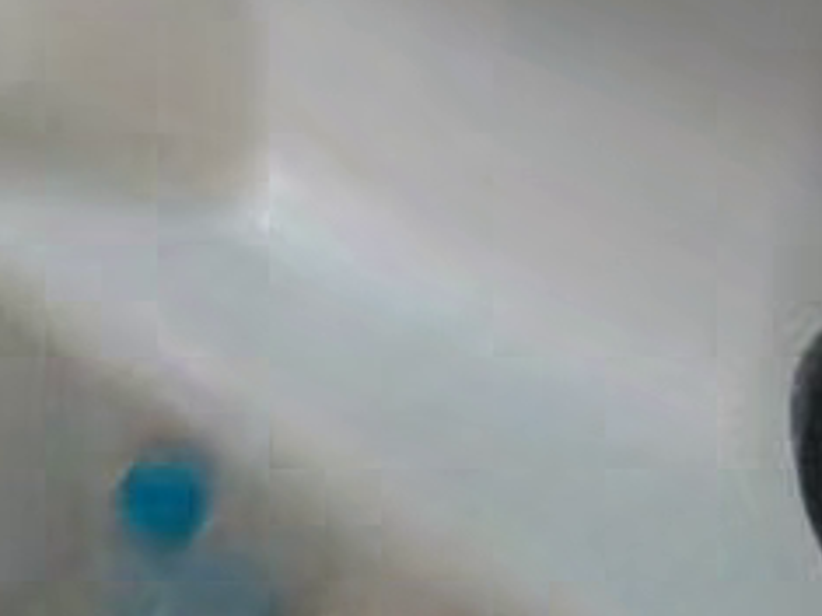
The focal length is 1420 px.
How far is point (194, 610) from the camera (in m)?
0.503
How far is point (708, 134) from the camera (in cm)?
29.5
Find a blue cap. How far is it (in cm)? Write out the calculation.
Position in the image: (166, 491)
Endpoints: (164, 456), (164, 544)
Apparent span = 544 - 456 = 88 px
True span ≈ 3.0 cm
Depth = focal length × true span / apparent span = 1420 × 3.0 / 88 = 48.4 cm
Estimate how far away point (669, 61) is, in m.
0.295
